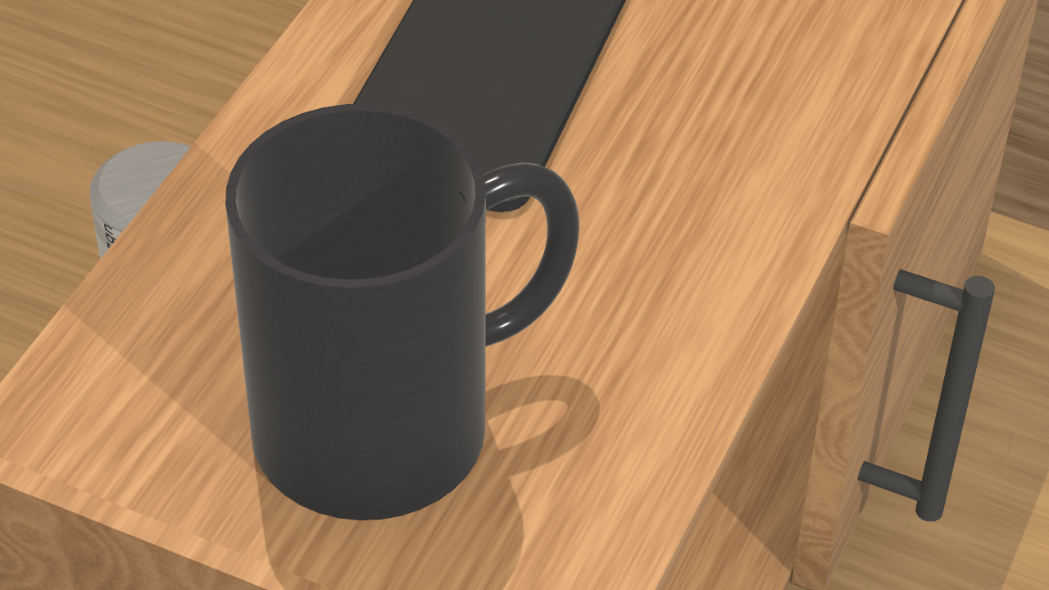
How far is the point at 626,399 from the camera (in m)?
0.77

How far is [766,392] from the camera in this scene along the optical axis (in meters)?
1.04

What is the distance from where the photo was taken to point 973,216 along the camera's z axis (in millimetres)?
1033

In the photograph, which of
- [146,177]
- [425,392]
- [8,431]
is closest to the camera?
[425,392]

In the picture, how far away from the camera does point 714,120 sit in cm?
85.8

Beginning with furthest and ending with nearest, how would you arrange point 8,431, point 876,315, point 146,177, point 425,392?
point 146,177, point 876,315, point 8,431, point 425,392

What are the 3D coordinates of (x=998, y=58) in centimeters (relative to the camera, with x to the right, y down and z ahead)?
(18.7, -9.3, 94.1)

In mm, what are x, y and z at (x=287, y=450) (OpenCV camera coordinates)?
(-72, 47, 721)

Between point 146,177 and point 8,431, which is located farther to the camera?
point 146,177

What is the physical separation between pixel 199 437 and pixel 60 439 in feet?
0.14

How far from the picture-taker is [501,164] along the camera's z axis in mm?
829

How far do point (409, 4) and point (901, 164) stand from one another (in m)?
0.20

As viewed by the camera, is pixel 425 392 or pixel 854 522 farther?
pixel 854 522

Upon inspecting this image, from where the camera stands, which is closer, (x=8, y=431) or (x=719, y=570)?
(x=8, y=431)

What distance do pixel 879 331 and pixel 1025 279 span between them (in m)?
0.24

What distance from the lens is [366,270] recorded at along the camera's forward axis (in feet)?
2.48

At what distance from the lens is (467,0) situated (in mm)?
888

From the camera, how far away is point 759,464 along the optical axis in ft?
3.33

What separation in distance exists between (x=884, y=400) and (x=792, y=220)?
15.7 centimetres

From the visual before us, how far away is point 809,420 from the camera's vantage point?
103.1 centimetres

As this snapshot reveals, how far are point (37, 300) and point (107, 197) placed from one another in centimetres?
16.0

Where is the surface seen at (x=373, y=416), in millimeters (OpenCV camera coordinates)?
(-44, 36, 698)

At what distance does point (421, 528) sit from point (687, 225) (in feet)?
0.52
